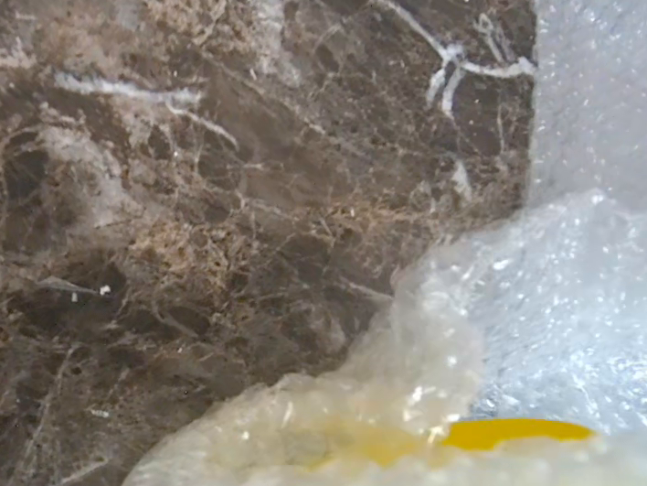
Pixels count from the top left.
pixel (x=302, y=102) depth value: 22.6 centimetres
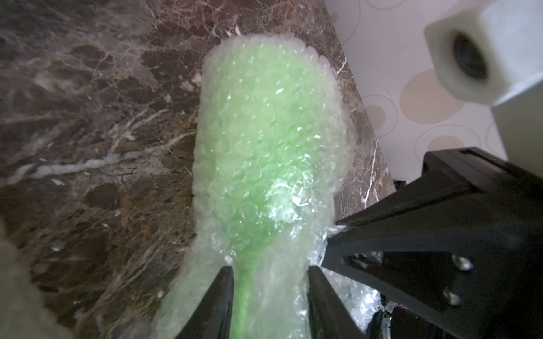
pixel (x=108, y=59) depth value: 12.7 centimetres
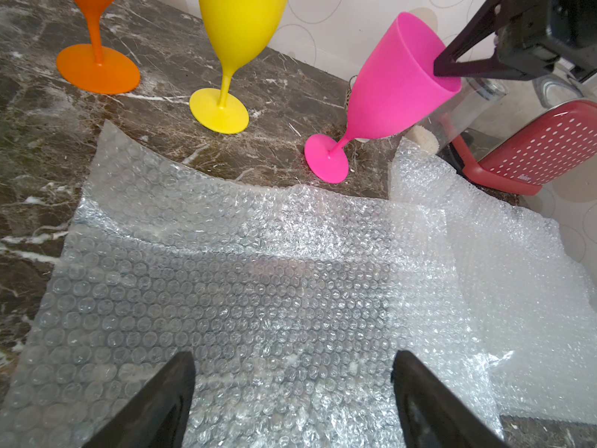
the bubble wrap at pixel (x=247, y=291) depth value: 22.8 centimetres
